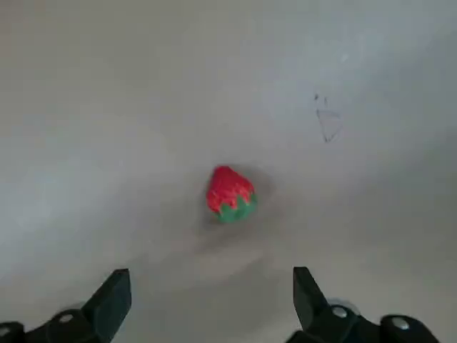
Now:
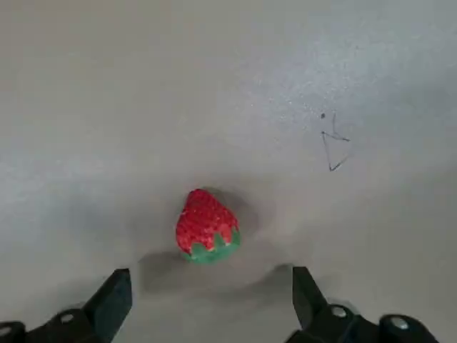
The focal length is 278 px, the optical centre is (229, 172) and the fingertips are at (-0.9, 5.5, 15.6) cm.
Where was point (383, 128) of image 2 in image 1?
[367, 103]
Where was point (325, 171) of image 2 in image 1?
[322, 143]
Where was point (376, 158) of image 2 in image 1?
[363, 128]
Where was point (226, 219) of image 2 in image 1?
[244, 185]
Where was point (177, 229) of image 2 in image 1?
[208, 195]
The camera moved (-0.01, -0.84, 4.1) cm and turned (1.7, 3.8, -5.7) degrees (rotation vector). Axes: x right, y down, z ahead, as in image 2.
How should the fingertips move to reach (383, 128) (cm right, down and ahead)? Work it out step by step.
Same point in image 1: (367, 103)
Lens distortion: small
With the camera's turn undone = (367, 103) rotated by (-1.7, -3.8, 5.7) degrees = (349, 126)
Disparity in x = 349 - 383 = -34 px
Pixels from centre = 349 - 229 = 120 px
Depth = (focal length * move right - pixels from centre * move ahead) / disparity = (278 * (-0.01) - 120 * 4.1) / (-34) = (-2.78 - 492) / (-34) = -494.78 / (-34) = 14.6 cm
Right of the camera = (x - centre x) * depth / focal length = (383 - 229) * 14.6 / 278 = 8.1 cm
Down from the camera = (y - centre y) * depth / focal length = (128 - 172) * 14.6 / 278 = -2.3 cm
From the fingertips = (right, down, depth) - fingertips = (8.1, -2.3, 14.6) - (-0.9, 5.5, 15.6) = (9.0, -7.8, -1.0) cm
If I closed now, would that point be between the fingertips? no
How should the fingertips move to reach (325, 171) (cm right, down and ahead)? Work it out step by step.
Same point in image 1: (322, 143)
Lens distortion: small
With the camera's turn undone = (322, 143) rotated by (-1.7, -3.8, 5.7) degrees = (304, 160)
Disparity in x = 304 - 325 = -21 px
Pixels from centre = 304 - 229 = 75 px
Depth = (focal length * move right - pixels from centre * move ahead) / disparity = (278 * (-0.01) - 75 * 4.1) / (-21) = (-2.78 - 307.5) / (-21) = -310.28 / (-21) = 14.8 cm
Right of the camera = (x - centre x) * depth / focal length = (325 - 229) * 14.8 / 278 = 5.1 cm
Down from the camera = (y - centre y) * depth / focal length = (171 - 172) * 14.8 / 278 = -0.1 cm
From the fingertips = (right, down, depth) - fingertips = (5.1, -0.1, 14.8) - (-0.9, 5.5, 15.6) = (6.0, -5.6, -0.8) cm
If I closed now, would that point be between the fingertips? no
